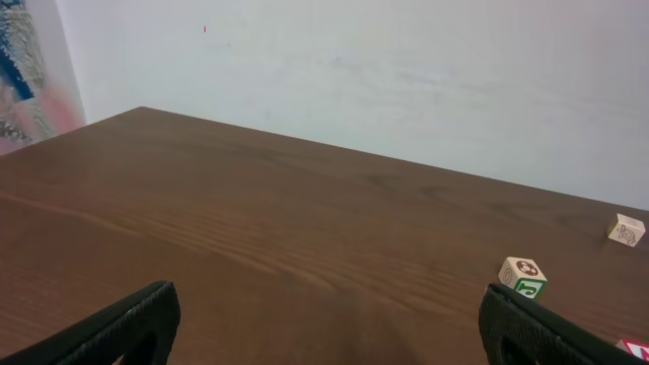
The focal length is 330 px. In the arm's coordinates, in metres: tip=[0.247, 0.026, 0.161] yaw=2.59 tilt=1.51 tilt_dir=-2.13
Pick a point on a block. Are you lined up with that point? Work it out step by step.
Block: pixel (521, 275)
Where the gripper would land if it went straight down: below the image
Error right in the image ≈ 0.215 m
Error up in the image ≈ 0.176 m
Image right, in the arm's axes = (cos(yaw), sin(yaw)) = (cos(2.59), sin(2.59)) = (-0.852, 0.524)
Image up, in the arm's axes = (-sin(yaw), cos(yaw)) = (-0.524, -0.852)
Move = error right * image right + error up * image up = 0.215 * (-0.852, 0.524) + 0.176 * (-0.524, -0.852) = (-0.275, -0.037) m
Goal = tip + move = (0.247, 0.026) + (-0.275, -0.037) = (-0.028, -0.011) m
Length of the move = sqrt((-0.275)^2 + (-0.037)^2) = 0.277 m
Lined up (within 0.02 m)? 0.277 >= 0.02, so no
